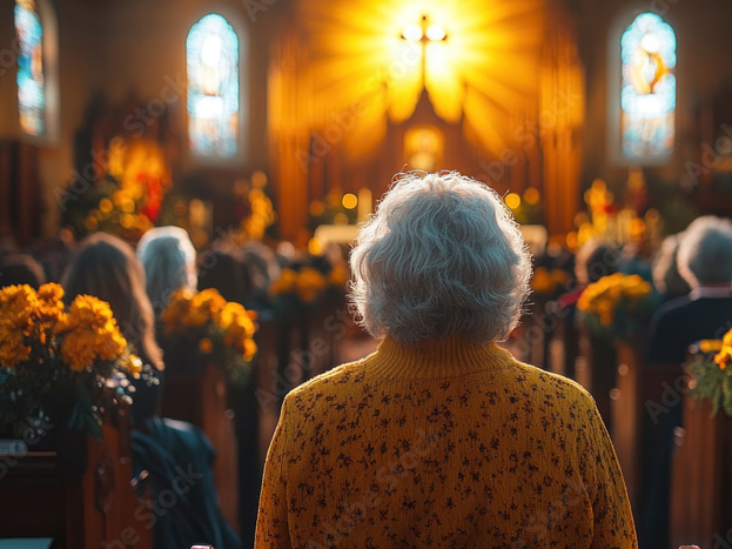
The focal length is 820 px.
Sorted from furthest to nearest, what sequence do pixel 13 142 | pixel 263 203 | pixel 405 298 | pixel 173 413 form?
1. pixel 263 203
2. pixel 13 142
3. pixel 173 413
4. pixel 405 298

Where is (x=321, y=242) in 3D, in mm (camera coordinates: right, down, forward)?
(-611, -441, 11548)

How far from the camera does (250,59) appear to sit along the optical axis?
47.6 ft

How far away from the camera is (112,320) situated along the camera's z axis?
2.09m

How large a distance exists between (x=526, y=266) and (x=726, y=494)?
5.33ft

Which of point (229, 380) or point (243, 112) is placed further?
point (243, 112)

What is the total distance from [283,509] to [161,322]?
2031mm

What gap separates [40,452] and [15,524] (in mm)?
229

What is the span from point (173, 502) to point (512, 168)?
478 inches

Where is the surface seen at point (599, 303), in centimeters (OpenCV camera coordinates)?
(111, 14, 385)

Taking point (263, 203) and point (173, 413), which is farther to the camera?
point (263, 203)

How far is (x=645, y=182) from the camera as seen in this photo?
13359 mm

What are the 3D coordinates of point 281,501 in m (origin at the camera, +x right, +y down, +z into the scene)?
(-0.14, 0.38, 1.39)

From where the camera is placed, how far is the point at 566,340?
5.07 m

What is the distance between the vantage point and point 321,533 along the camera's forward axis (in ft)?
4.44

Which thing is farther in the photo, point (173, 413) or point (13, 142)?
point (13, 142)

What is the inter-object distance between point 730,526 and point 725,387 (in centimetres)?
79

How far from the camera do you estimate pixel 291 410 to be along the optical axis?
1383 millimetres

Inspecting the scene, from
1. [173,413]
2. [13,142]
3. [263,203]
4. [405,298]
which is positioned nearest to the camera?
[405,298]

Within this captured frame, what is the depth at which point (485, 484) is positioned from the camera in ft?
4.28

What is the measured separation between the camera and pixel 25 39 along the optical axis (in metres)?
12.0

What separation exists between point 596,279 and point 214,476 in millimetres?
2845

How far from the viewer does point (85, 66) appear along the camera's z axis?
1369cm
